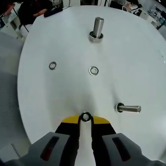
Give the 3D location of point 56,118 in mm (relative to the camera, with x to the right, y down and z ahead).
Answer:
(-49, 66, 119)

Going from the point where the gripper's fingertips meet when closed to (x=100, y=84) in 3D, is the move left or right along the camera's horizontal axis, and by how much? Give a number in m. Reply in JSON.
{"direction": "right", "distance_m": 0.029}

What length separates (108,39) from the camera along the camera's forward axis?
17.0 centimetres

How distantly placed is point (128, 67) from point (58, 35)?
0.687 feet

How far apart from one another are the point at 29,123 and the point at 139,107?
0.20 metres

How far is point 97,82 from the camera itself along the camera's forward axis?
0.14 metres

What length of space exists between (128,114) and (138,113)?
32mm

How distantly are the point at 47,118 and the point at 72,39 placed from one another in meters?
0.19

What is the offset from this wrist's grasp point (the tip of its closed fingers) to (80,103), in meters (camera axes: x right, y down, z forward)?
(-0.009, -0.027, 0.003)

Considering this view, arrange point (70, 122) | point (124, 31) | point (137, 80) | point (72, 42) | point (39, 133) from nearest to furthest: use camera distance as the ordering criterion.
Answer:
point (70, 122) < point (39, 133) < point (137, 80) < point (72, 42) < point (124, 31)

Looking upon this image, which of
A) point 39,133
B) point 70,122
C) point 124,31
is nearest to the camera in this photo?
point 70,122

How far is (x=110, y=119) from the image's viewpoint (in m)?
0.12

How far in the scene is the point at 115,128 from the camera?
0.12 meters

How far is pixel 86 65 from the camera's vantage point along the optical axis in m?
0.15

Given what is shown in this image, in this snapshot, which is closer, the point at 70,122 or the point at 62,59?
the point at 70,122

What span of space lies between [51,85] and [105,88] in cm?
10.5

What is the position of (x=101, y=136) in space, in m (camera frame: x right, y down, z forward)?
(0.021, 0.059, 0.063)

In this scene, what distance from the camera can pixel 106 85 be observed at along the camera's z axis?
137mm

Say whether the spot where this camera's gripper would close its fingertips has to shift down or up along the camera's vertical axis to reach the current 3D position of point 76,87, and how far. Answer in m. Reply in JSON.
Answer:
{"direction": "up", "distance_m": 0.056}

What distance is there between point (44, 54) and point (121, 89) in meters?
0.19

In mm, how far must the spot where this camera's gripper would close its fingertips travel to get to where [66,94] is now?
55

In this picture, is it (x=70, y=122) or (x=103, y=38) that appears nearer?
(x=70, y=122)

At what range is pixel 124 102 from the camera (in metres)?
0.13

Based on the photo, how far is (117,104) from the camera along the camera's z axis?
125mm

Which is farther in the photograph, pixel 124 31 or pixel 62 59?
pixel 124 31

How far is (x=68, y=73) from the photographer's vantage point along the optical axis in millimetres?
142

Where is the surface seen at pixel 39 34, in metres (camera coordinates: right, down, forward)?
(-0.149, -0.170, 0.181)
